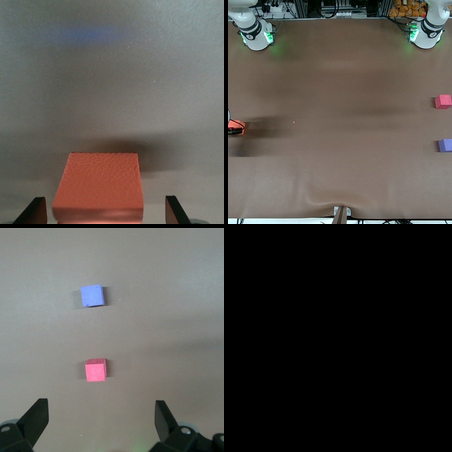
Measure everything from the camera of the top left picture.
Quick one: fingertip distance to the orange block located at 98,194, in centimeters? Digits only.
3.5
